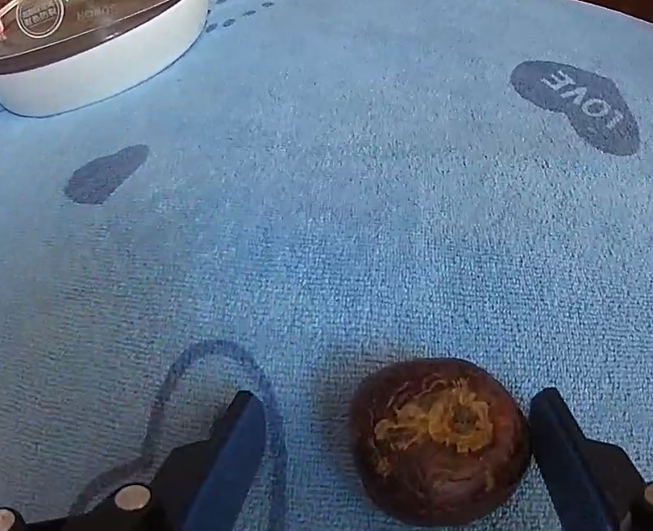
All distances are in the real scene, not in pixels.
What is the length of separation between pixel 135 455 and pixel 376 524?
0.063 metres

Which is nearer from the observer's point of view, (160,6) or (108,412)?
(108,412)

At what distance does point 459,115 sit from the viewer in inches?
7.77

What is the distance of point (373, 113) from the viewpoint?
0.198 m

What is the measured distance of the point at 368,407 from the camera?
10.3cm

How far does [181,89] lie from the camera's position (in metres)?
0.215

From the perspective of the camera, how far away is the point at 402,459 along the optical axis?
0.095m

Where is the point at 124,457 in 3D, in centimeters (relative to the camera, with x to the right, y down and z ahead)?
(-5.4, 4.9, 11.5)

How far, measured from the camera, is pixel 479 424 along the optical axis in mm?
100

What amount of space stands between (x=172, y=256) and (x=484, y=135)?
0.421ft

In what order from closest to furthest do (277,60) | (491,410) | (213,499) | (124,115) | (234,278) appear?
(213,499) → (491,410) → (234,278) → (124,115) → (277,60)

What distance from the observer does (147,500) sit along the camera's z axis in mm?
74

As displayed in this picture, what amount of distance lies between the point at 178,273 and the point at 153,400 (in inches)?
1.62

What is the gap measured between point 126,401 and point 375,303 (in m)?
0.076

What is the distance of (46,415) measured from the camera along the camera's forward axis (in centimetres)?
12.1

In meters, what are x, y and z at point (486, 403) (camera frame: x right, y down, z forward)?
(0.035, 0.031, 0.103)

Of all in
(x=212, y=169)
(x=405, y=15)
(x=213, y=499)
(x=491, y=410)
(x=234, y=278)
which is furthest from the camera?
(x=405, y=15)

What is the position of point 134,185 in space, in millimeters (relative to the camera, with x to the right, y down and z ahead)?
(-72, -29, 173)

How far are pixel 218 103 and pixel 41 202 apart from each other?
3.40 inches

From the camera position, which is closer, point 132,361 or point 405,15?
point 132,361

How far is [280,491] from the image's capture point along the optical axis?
11.0 centimetres

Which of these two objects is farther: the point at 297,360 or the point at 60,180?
the point at 60,180
